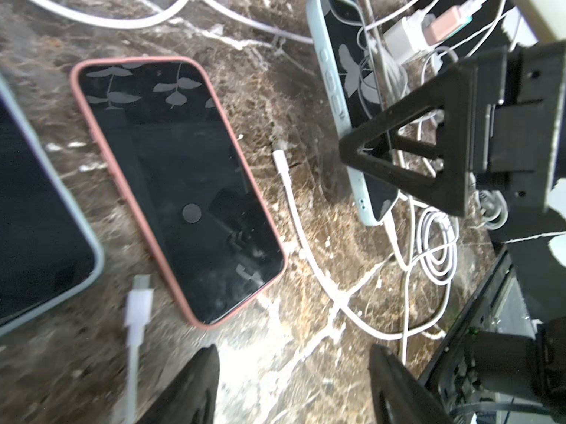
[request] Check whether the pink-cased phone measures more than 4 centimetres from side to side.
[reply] yes
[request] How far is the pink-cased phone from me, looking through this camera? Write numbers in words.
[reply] fifteen centimetres
